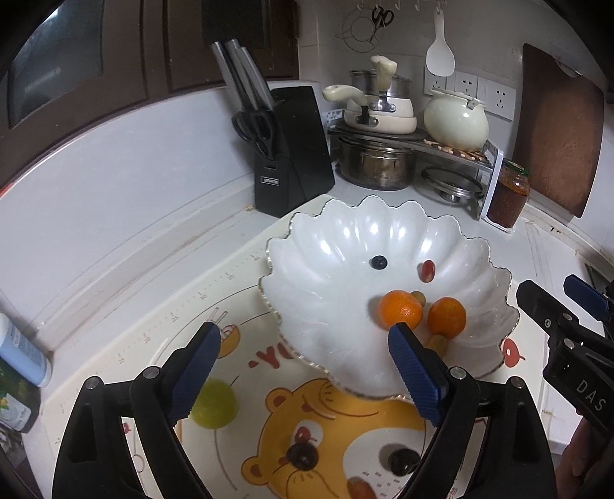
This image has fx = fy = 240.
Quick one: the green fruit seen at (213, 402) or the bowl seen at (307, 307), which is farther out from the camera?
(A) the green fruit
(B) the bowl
(B)
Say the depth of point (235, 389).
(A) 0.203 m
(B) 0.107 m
(A)
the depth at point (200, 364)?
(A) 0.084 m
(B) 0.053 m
(A)
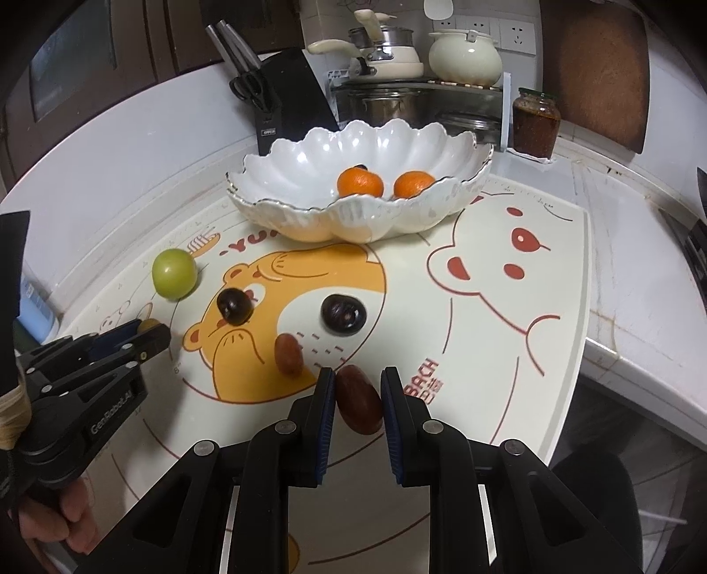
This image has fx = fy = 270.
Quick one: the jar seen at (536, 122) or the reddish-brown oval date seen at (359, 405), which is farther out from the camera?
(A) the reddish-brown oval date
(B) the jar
(B)
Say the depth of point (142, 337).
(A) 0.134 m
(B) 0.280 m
(A)
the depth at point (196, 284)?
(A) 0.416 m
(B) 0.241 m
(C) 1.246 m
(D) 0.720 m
(B)
